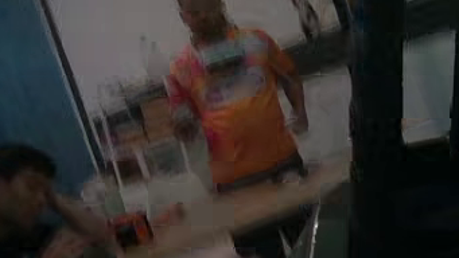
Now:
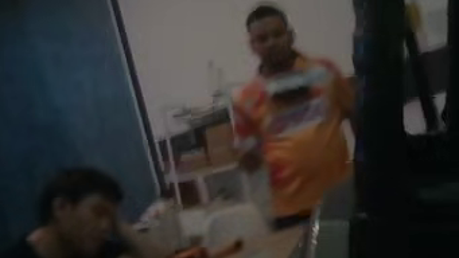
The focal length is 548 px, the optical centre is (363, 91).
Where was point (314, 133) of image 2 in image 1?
[250, 102]
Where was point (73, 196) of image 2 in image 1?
[5, 172]
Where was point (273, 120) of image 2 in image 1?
[209, 90]
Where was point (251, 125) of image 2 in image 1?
[186, 96]
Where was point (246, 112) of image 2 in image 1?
[182, 83]
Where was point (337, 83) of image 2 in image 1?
[271, 52]
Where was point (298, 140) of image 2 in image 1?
[234, 107]
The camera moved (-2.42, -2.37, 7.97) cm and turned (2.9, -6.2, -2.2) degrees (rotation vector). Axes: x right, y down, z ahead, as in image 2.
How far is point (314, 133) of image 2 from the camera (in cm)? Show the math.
In image 1: (250, 102)
Lens distortion: small
Without the rotation = (250, 102) rotated by (-2.9, 6.2, 2.2) degrees = (310, 126)
Parallax in y = 126 - 133 = -7 px, too small to triangulate
Estimated depth ≈ 177.5 cm
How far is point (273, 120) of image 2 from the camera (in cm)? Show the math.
In image 1: (209, 90)
Lens distortion: small
Without the rotation = (209, 90) rotated by (-2.9, 6.2, 2.2) degrees = (271, 113)
Parallax in y = 113 - 120 = -7 px, too small to triangulate
Estimated depth ≈ 177.3 cm
